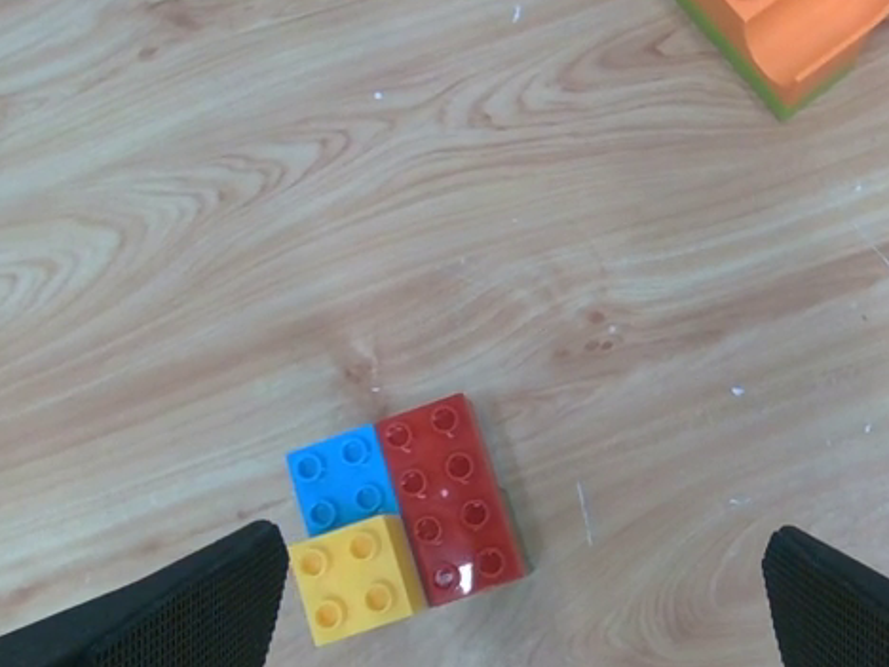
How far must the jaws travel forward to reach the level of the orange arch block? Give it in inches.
8.6 inches
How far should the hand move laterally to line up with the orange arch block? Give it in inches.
right 3.5 inches
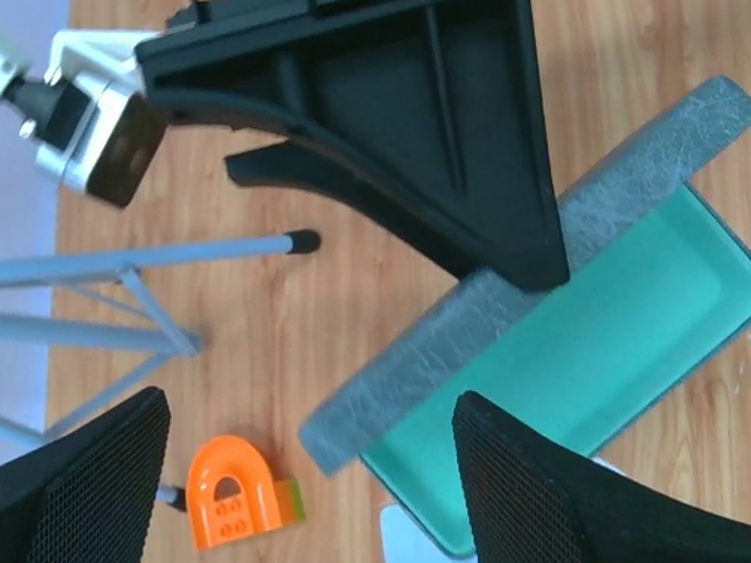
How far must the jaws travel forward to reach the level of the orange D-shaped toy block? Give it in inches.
4.6 inches
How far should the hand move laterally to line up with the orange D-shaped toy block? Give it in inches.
left 1.5 inches
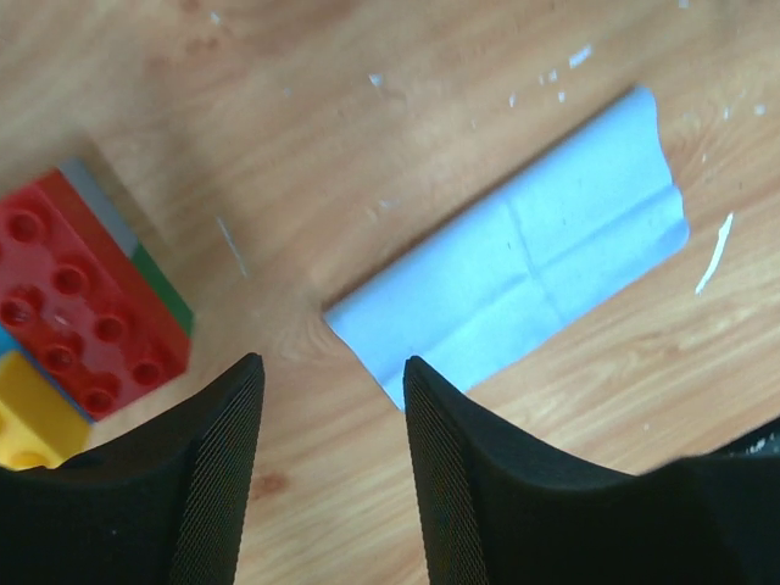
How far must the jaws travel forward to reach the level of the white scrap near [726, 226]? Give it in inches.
3.1 inches
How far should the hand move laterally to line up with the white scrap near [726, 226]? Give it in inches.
right 6.3 inches
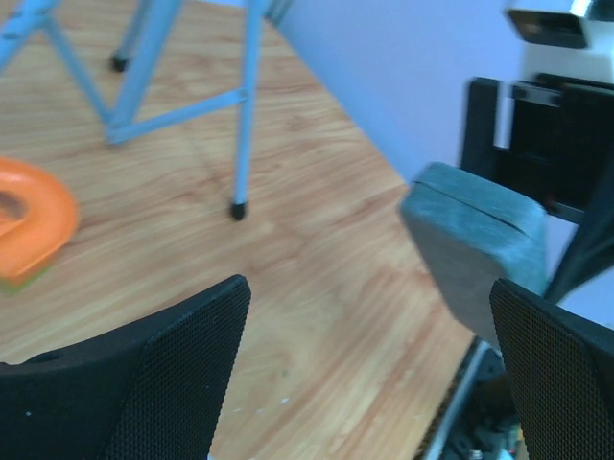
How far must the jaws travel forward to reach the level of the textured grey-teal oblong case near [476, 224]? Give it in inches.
1.7 inches
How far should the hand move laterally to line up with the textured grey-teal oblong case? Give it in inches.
right 1.9 inches
